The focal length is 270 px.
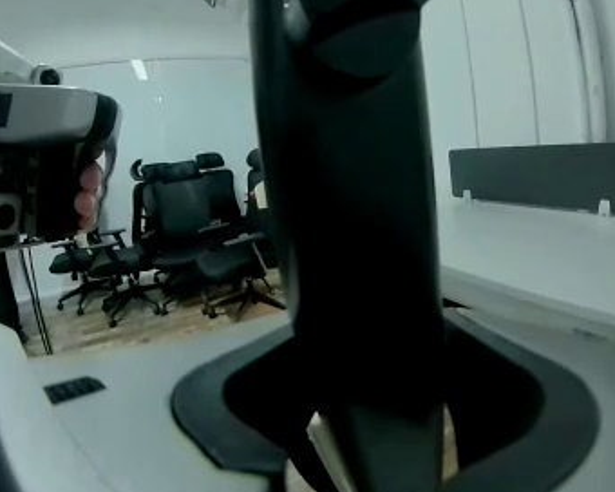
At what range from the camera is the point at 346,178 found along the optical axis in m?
0.06

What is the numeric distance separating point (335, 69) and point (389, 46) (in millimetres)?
13

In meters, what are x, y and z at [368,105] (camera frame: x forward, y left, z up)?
(0.054, -0.013, 0.031)

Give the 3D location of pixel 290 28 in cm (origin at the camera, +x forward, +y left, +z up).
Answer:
(4.8, 0.6, 4.6)

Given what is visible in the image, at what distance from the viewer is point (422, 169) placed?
0.06 m

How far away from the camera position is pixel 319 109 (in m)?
0.06

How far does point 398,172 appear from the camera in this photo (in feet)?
0.20

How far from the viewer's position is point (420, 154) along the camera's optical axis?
6.0 centimetres

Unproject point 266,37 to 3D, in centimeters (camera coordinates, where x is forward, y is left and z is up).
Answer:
(5.2, 1.2, 4.6)

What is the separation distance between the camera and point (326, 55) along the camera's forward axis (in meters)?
0.05

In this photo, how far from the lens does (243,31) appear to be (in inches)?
99.72

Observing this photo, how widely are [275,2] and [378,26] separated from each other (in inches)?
0.97

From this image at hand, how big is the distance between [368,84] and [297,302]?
61mm

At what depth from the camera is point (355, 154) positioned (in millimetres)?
58

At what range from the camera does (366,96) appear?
0.173 ft
